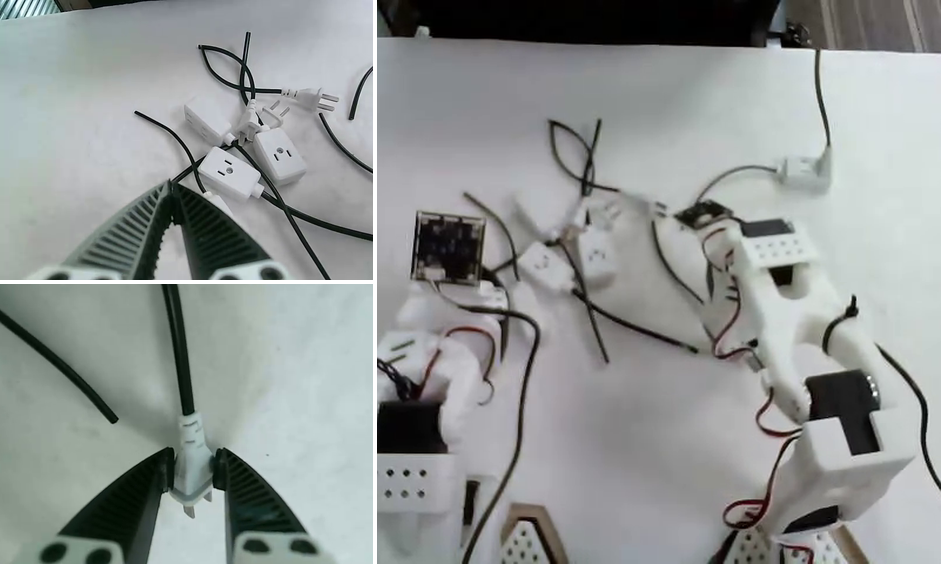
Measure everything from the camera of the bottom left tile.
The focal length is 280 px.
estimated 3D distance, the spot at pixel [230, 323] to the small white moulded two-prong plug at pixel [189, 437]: 1.8 inches.
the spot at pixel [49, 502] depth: 6.2 inches.
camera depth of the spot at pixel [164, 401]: 4.5 inches.
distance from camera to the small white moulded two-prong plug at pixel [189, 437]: 4.4 inches.
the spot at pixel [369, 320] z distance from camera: 3.6 inches.
